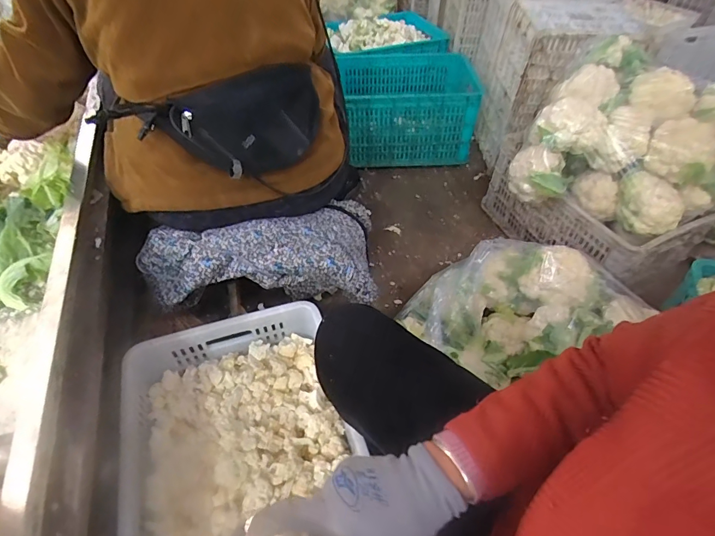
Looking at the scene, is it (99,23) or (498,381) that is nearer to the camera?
(99,23)

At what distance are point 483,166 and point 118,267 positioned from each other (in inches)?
48.09

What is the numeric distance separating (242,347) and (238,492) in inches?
10.75

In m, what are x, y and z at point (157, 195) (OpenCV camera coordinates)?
(-0.350, -0.127, 0.712)

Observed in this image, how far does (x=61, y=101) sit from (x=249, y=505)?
74.8 centimetres

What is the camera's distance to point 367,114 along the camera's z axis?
1.393 meters

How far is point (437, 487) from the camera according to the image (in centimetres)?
32.1

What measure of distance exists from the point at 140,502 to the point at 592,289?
2.807ft

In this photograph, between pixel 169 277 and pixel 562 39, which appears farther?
pixel 562 39

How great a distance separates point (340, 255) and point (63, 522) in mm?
502

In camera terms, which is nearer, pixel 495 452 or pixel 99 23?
pixel 495 452

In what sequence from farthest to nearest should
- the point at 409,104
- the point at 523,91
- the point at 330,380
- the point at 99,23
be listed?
the point at 409,104 → the point at 523,91 → the point at 99,23 → the point at 330,380

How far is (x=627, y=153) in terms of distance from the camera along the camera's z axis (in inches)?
36.52

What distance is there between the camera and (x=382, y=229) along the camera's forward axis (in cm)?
131.9

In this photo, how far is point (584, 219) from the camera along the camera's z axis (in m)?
0.993

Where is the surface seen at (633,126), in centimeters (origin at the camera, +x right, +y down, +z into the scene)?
(62.5, -32.1, 92.5)

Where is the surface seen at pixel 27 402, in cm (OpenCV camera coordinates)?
(-41.0, 16.7, 50.7)

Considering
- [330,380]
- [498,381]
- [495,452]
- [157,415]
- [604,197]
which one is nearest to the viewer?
[495,452]

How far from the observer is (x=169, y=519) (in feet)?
1.951

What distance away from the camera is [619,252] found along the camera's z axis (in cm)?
94.0

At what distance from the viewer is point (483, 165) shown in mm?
1502

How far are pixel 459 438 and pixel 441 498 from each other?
50 mm

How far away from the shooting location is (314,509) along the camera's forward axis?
30.1cm
